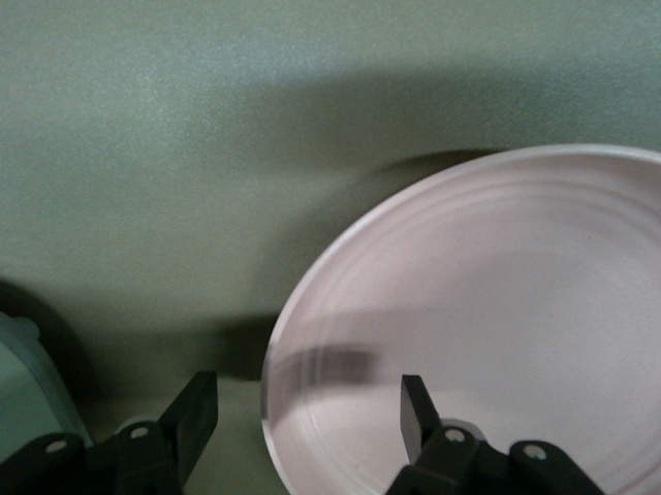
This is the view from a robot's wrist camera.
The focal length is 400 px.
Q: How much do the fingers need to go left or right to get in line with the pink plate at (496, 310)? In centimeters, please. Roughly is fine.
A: 8 cm right
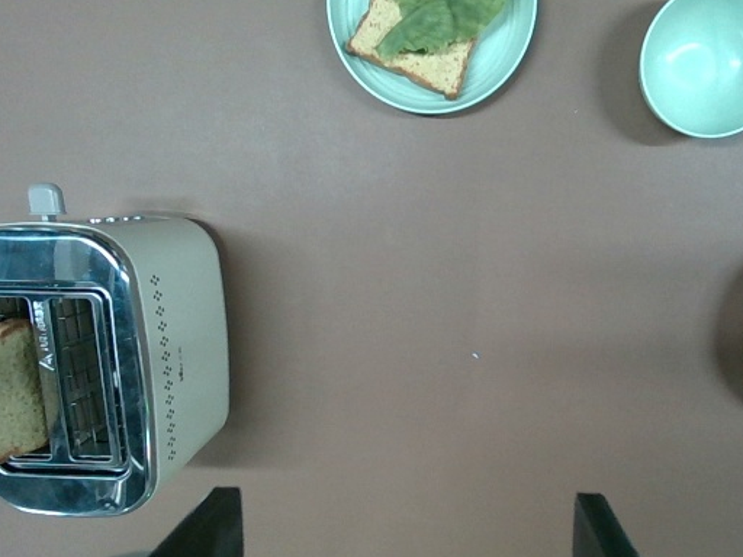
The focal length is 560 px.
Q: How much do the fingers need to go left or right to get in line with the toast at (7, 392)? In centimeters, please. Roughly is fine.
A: 34 cm left
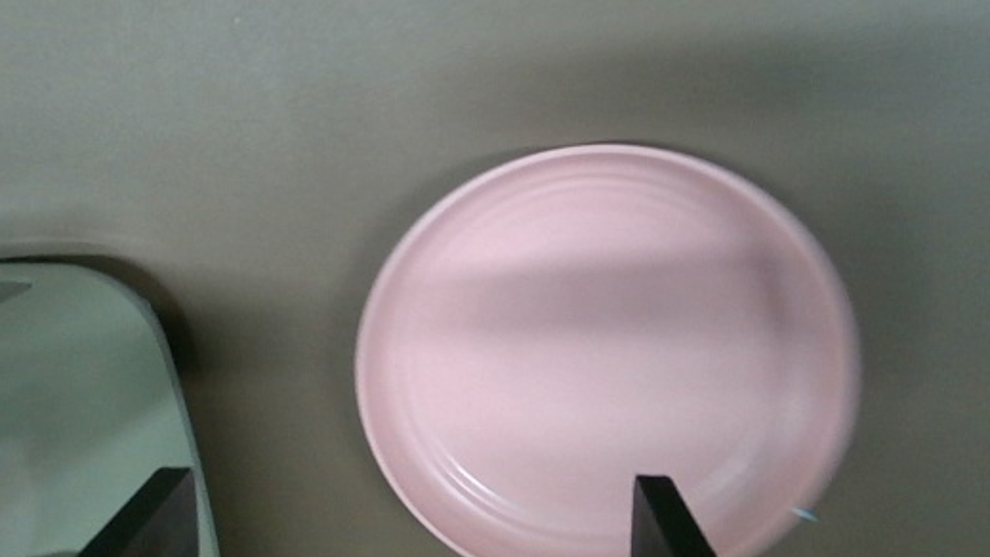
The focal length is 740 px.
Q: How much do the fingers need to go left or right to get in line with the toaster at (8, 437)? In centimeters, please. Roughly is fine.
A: 13 cm left
